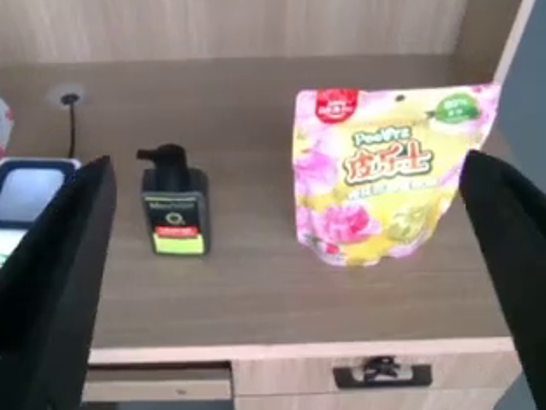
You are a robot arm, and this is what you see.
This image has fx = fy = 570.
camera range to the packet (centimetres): 50.0
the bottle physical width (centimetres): 6.1
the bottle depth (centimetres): 53.6
